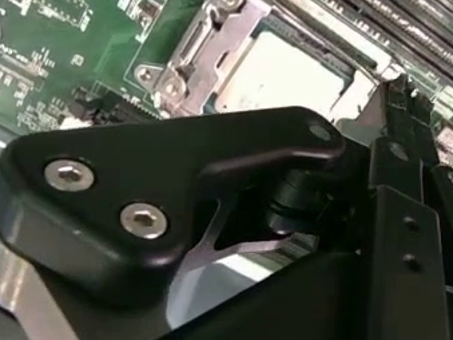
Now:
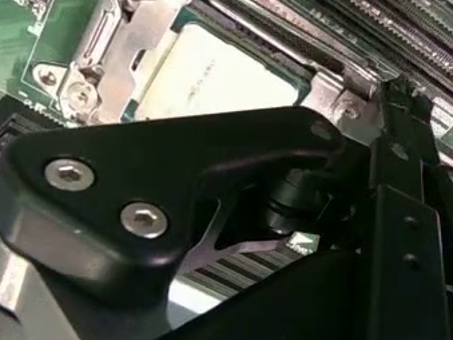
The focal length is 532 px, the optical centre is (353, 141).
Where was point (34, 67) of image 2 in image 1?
[135, 67]
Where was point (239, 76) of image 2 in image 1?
[299, 72]
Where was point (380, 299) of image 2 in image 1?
on the gripper
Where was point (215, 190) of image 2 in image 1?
on the gripper
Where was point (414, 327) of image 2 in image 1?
on the gripper
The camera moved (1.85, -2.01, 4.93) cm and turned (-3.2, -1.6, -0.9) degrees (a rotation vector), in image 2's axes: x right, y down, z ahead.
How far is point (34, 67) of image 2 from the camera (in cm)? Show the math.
Same point in image 1: (135, 67)
Lens distortion: too large to triangulate
Estimated depth ≈ 16.5 cm
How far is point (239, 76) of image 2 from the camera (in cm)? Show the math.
Same point in image 1: (299, 72)
Lens distortion: small
Corrected for the turn = (299, 72) rotated by (3.2, 1.6, 0.9) degrees = (315, 41)
Disparity in x = 315 - 239 = 76 px
Pixels from centre = 315 - 353 = -38 px
Depth = (focal length * move right - pixels from centre * move ahead) / disparity = (532 * 1.85 - (-38) * 4.93) / 76 = (984.2 - (-187.34)) / 76 = 1171.54 / 76 = 15.4 cm
